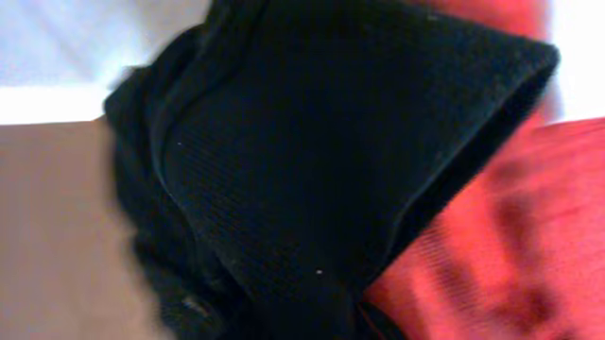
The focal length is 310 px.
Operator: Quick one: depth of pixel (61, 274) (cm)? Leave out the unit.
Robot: 35.9
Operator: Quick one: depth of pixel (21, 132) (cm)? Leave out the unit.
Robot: 34.6
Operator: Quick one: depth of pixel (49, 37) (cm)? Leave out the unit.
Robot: 24.0
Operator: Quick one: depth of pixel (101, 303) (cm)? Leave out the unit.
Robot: 37.4
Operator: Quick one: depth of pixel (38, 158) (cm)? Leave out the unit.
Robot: 35.4
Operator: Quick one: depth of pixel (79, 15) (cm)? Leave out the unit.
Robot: 22.7
